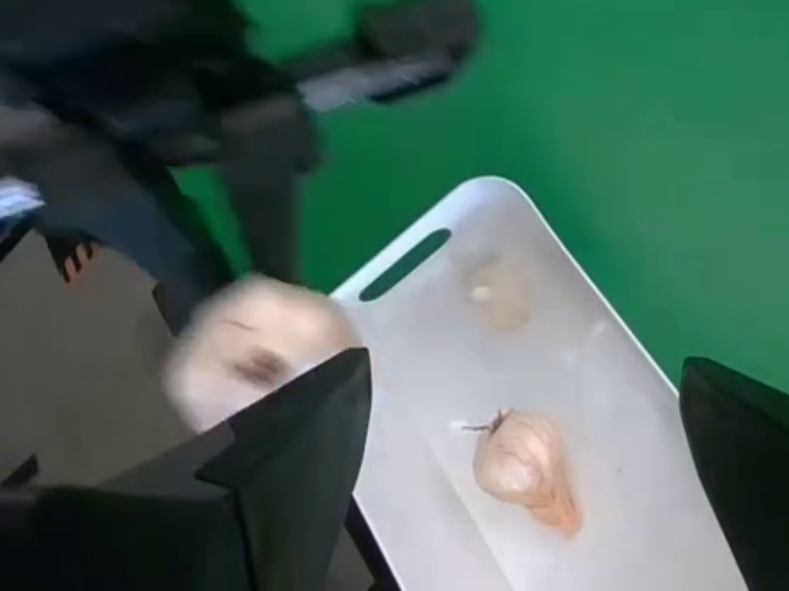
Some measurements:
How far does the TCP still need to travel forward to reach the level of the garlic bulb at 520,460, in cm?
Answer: Approx. 12.2cm
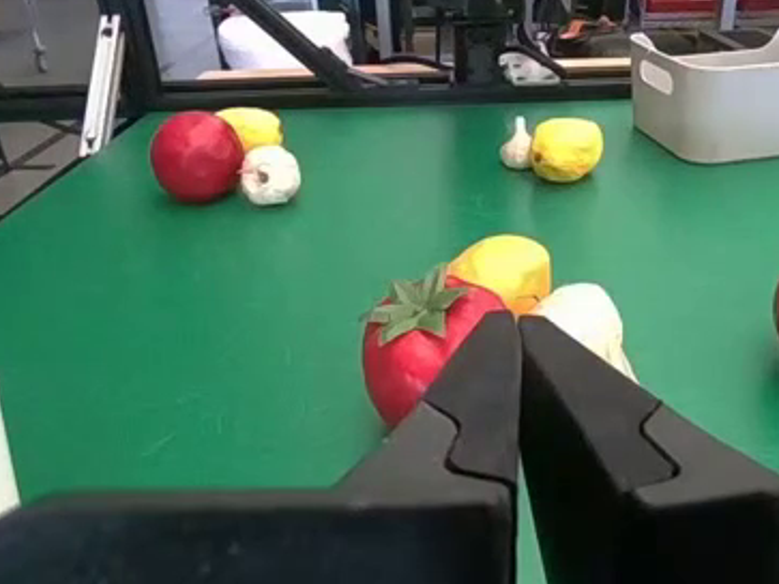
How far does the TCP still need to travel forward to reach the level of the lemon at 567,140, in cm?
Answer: Approx. 41.6cm
